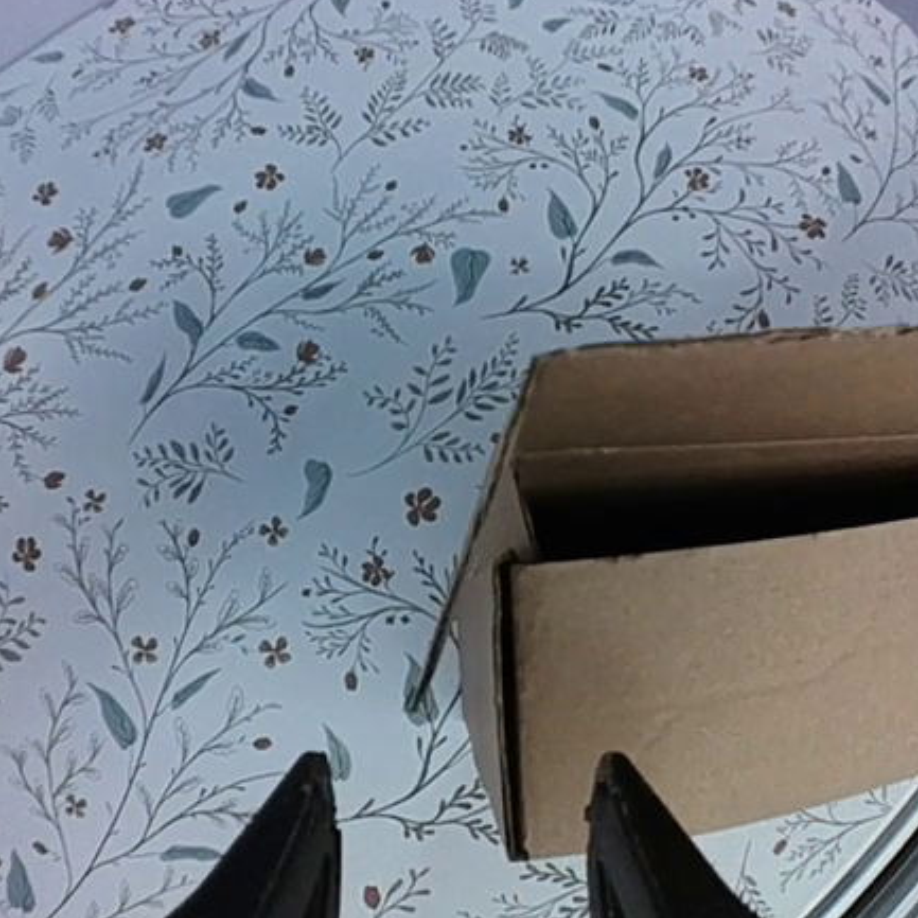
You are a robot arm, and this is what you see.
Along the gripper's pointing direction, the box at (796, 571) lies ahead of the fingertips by 5.0 centimetres.
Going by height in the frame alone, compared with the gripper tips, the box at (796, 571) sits higher.
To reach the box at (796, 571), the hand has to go right.
